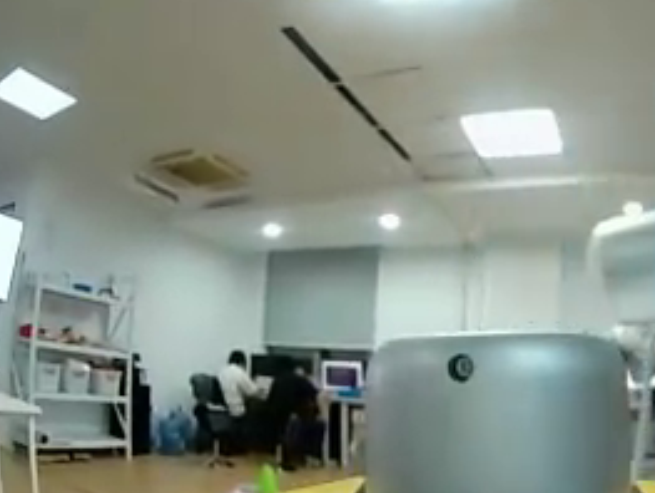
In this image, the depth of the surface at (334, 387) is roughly 5.1 metres.
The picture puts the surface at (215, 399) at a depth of 5.5 metres.
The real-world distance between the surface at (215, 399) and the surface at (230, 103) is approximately 3.3 metres.
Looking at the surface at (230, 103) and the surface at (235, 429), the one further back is the surface at (235, 429).
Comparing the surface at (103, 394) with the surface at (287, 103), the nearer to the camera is the surface at (287, 103).
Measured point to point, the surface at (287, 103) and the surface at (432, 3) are 1.3 metres apart.
